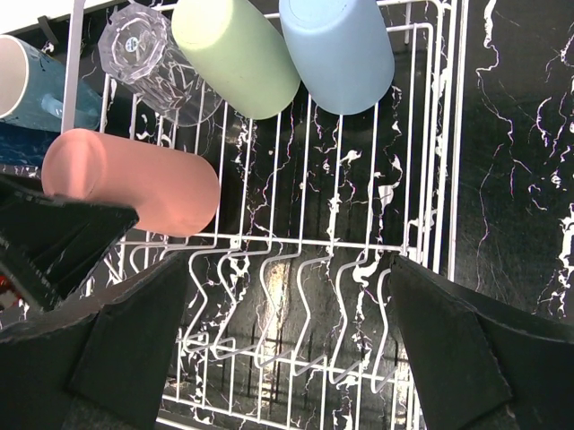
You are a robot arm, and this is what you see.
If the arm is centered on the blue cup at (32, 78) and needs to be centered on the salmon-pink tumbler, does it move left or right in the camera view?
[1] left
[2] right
2
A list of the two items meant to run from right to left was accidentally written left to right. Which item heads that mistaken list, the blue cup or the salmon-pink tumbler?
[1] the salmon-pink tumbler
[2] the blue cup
2
